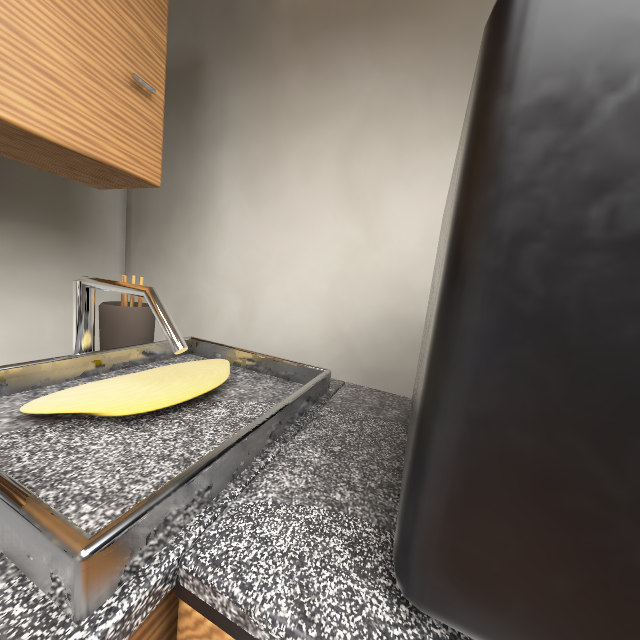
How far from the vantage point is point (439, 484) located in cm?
21.3

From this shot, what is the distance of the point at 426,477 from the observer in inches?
8.64

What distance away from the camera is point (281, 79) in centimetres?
114.6

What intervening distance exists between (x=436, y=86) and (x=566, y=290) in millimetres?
1138

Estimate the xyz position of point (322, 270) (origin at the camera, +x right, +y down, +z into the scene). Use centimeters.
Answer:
(1.1, -21.6, 113.7)

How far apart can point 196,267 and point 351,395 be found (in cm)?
112.4

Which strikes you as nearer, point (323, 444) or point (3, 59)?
point (323, 444)

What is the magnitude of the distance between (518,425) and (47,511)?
15.69 inches

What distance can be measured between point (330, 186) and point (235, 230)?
1.689 feet

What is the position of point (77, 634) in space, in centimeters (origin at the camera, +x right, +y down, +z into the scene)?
(-18.6, 24.1, 20.0)

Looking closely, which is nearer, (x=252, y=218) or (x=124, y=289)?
(x=124, y=289)

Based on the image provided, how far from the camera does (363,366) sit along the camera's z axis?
110.0 centimetres

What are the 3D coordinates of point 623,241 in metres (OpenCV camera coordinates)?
(0.188, -0.049, 0.162)

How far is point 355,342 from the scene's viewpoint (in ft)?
3.63

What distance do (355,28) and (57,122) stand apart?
1085mm

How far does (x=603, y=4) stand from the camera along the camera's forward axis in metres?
0.16

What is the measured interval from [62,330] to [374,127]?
180.7 cm

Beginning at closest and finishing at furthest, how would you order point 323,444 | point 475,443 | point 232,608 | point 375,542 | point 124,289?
1. point 475,443
2. point 232,608
3. point 375,542
4. point 323,444
5. point 124,289

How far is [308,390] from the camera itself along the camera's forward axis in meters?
0.59

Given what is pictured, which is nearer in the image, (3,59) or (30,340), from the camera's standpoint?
(3,59)

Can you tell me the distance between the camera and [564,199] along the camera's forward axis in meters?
0.17

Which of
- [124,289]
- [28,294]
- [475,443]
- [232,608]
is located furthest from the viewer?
[28,294]

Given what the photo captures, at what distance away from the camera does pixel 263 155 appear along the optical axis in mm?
1205
